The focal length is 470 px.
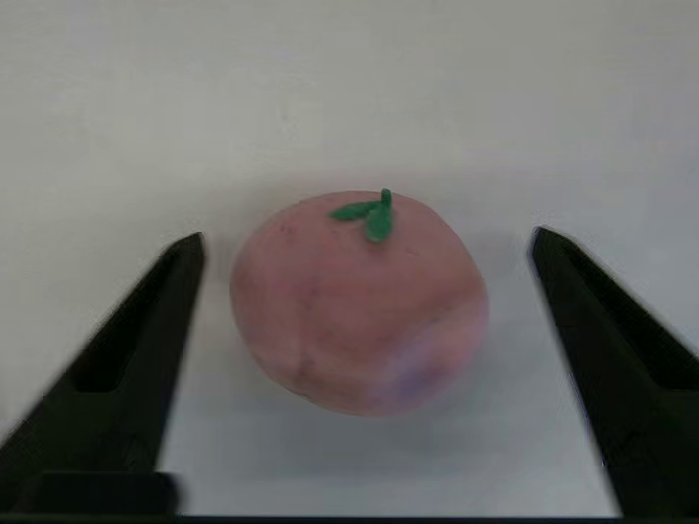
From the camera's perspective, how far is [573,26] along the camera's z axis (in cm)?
22.4

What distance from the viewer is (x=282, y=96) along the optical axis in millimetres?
207

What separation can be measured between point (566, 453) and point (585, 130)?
6.54 inches

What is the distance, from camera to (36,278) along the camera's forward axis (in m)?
0.200

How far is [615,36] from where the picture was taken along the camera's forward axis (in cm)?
22.8

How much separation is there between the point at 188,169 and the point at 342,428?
144 mm

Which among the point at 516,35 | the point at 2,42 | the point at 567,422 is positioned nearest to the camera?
the point at 2,42

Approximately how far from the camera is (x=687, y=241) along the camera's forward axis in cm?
24.7

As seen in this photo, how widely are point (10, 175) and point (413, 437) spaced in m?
0.222

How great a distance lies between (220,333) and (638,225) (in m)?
0.213

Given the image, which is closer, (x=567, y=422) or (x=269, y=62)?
(x=269, y=62)

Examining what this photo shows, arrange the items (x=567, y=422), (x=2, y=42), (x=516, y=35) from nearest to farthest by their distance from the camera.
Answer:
(x=2, y=42) < (x=516, y=35) < (x=567, y=422)

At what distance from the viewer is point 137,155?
200 millimetres

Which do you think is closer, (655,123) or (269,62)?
(269,62)

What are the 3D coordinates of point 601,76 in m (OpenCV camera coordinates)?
(0.119, -0.088, 0.229)

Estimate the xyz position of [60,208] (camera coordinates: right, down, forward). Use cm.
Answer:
(-12.6, -2.3, 19.8)

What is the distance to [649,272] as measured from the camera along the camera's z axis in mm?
247

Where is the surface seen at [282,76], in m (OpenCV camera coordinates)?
(-0.030, -0.082, 0.206)

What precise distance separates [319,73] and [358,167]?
1.77 inches

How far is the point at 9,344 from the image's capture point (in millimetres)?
203

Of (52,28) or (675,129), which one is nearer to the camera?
(52,28)

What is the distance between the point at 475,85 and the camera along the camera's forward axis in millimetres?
220

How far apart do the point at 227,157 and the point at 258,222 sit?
32 millimetres
